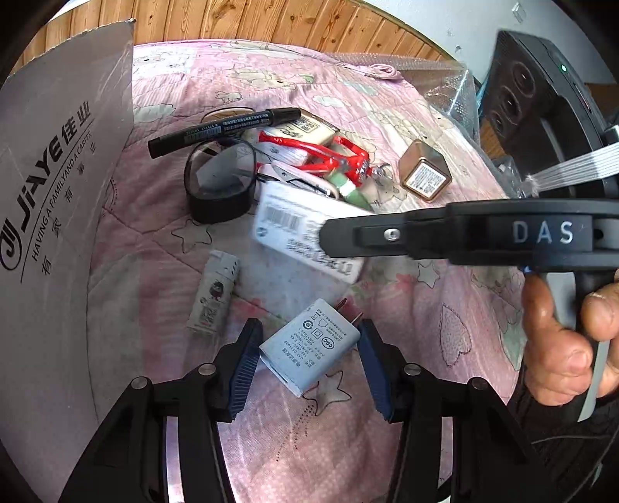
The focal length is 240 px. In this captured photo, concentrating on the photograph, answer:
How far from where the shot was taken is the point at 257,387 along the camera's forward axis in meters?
0.107

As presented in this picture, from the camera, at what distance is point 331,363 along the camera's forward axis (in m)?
0.104

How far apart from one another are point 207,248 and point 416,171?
213 millimetres

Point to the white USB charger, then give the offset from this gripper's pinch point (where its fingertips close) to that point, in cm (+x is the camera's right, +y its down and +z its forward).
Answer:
(310,344), offset (0.0, 0.4, -2.5)

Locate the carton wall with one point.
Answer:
(58,194)

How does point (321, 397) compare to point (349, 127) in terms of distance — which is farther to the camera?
point (349, 127)

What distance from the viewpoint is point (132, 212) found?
0.128 meters

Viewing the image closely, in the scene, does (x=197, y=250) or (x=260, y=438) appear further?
(x=197, y=250)

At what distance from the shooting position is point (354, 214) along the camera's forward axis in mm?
125

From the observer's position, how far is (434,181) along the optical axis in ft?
0.730

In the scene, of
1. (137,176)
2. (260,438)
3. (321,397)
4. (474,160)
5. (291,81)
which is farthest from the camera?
(474,160)

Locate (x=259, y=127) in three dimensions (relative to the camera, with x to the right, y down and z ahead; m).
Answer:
(-0.041, -0.111, 0.170)

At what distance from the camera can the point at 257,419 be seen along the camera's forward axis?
3.89 inches

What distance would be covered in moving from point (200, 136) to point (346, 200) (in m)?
0.112

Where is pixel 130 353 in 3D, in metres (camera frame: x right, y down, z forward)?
(-0.094, 0.048, 0.092)

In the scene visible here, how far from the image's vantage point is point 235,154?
0.155m

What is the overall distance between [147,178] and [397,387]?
0.203 m

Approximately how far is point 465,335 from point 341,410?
135 mm

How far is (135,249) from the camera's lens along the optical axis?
118mm
